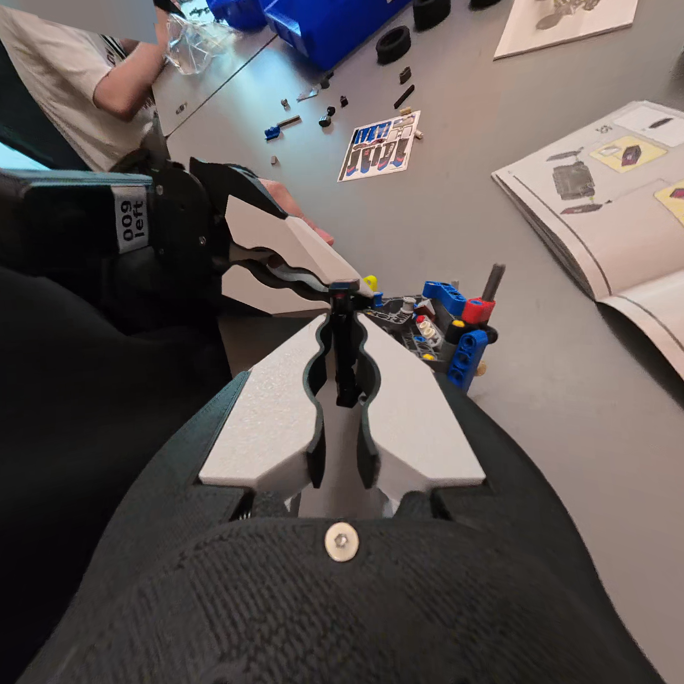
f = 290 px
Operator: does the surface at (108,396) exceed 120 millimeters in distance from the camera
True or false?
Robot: True
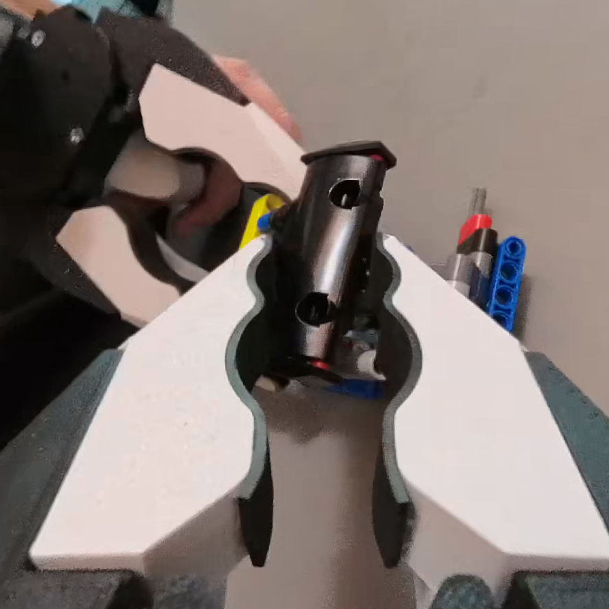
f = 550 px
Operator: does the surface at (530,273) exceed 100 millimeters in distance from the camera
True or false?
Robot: True
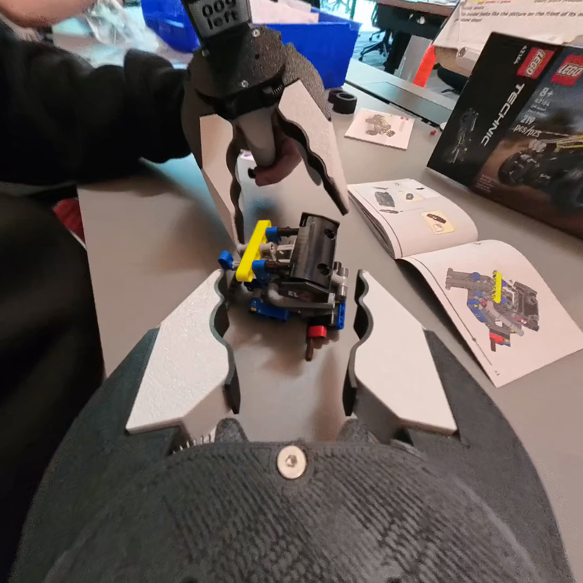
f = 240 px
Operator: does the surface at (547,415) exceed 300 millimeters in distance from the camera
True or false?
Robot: False
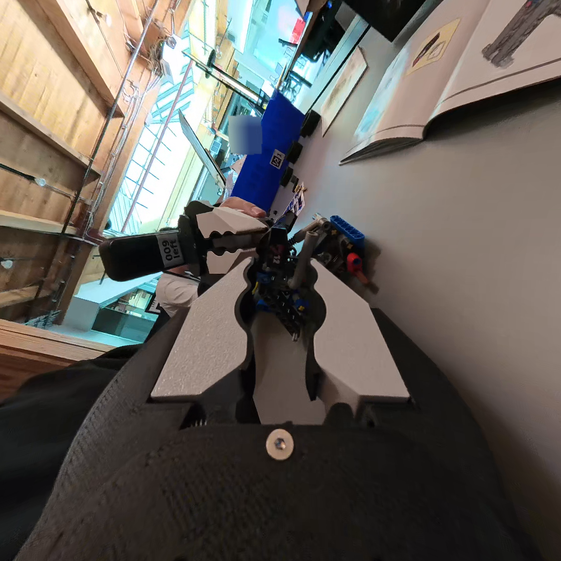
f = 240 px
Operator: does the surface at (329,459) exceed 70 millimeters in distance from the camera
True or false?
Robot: False
